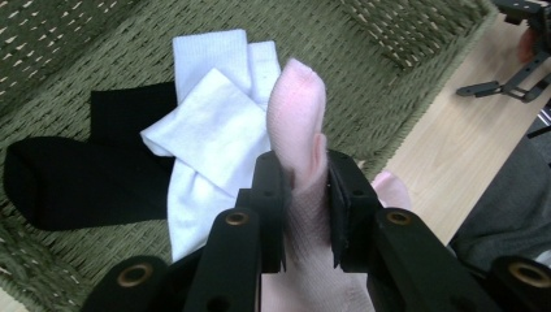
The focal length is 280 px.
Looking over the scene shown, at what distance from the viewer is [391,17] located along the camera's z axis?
0.917 feet

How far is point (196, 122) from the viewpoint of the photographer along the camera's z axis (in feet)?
0.79

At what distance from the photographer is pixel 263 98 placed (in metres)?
0.28

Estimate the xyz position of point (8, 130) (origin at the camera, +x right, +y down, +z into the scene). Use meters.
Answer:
(-0.228, -0.022, 0.239)

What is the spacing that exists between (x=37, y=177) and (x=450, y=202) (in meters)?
0.41

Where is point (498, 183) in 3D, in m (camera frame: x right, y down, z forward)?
(0.335, 0.042, 0.421)

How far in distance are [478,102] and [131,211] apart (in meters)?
0.41

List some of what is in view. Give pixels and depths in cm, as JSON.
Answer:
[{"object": "pink sock", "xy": [295, 109], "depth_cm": 9.2}, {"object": "black sock", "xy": [70, 176], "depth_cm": 23.2}]

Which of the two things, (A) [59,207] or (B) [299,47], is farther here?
(B) [299,47]

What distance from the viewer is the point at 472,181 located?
1.111 ft

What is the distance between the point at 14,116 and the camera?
24.1 cm

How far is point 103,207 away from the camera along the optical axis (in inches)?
9.49

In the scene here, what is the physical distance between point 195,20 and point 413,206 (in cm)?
30.8

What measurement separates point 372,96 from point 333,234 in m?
0.26

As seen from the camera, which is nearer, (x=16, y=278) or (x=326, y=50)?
(x=16, y=278)

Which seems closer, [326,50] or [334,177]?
[334,177]

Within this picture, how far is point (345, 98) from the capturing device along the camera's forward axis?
1.005 ft

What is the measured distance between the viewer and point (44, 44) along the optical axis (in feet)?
0.76
